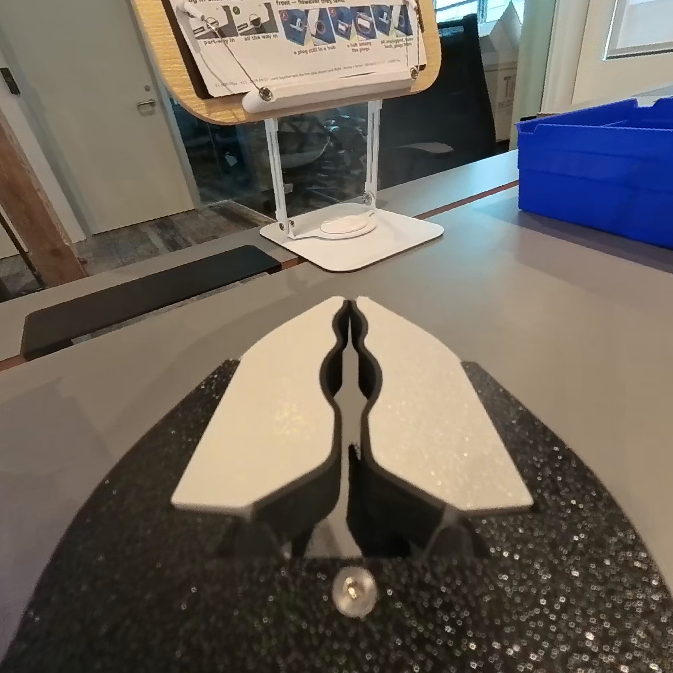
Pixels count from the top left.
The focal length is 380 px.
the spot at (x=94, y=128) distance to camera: 3021 mm
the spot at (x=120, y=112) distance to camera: 3069 mm
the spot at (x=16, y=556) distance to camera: 187 mm
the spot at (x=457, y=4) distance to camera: 4182 mm
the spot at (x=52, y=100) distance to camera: 2825 mm
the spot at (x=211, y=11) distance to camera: 331 mm
